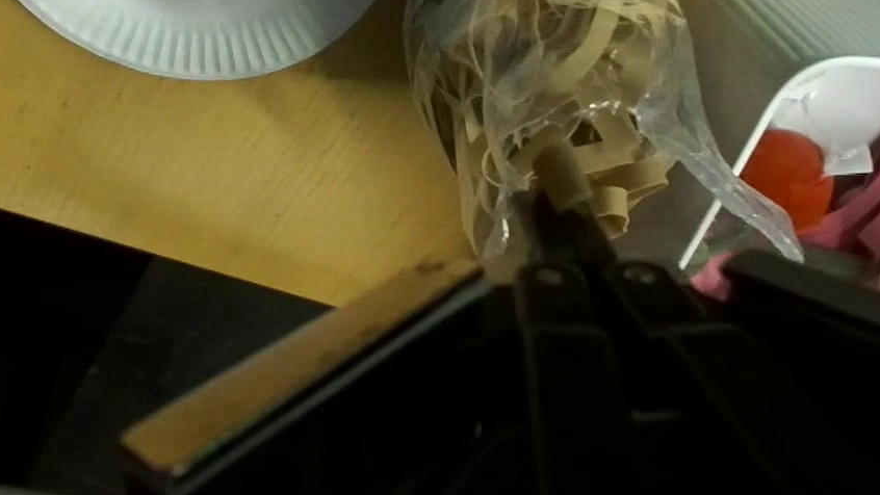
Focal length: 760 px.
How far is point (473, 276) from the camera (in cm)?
12.3
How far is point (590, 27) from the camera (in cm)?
29.6
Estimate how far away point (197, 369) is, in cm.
185.6
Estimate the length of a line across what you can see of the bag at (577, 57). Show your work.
Physical size ≈ 12.3 cm
Opposite edges: (431, 130), (681, 7)
Size in pixels = √((681 - 431)² + (130 - 7)²) = 279 px
